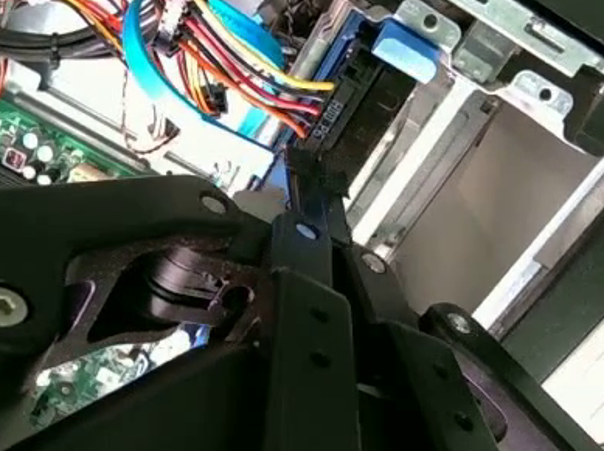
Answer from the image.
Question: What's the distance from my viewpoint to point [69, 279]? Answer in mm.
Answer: 83 millimetres.

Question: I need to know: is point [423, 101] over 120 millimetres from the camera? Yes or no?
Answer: yes

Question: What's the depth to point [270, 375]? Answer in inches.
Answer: Its depth is about 3.1 inches.

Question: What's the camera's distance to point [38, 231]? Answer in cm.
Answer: Close to 8.2 centimetres.

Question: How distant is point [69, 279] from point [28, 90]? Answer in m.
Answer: It comes to 0.271 metres.

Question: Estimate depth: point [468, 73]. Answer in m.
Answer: Close to 0.166 metres.

